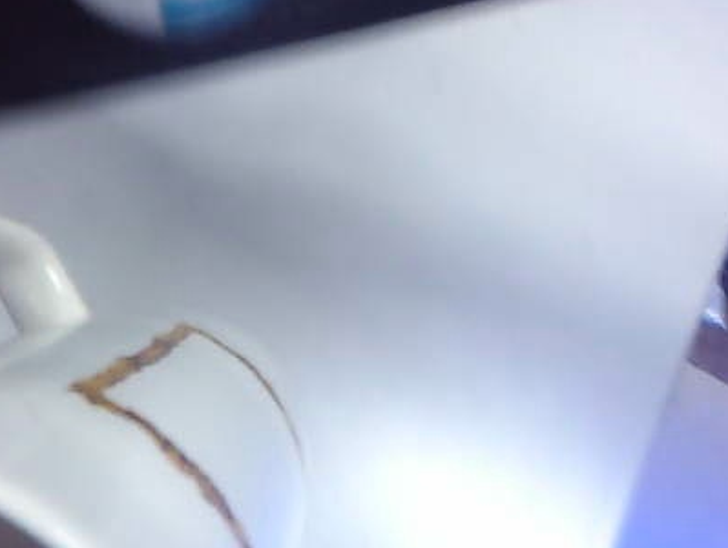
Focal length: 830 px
Which lies at the greater depth: the surface at (438,512) or the surface at (475,185)? the surface at (475,185)
How far is it from the surface at (438,512) over to the surface at (637,88)? approx. 17.6 centimeters
What's the depth to the surface at (340,369)? approx. 25.8 centimeters
Which of the surface at (79,214) or the surface at (637,88) is the shorter distance from the camera? the surface at (79,214)
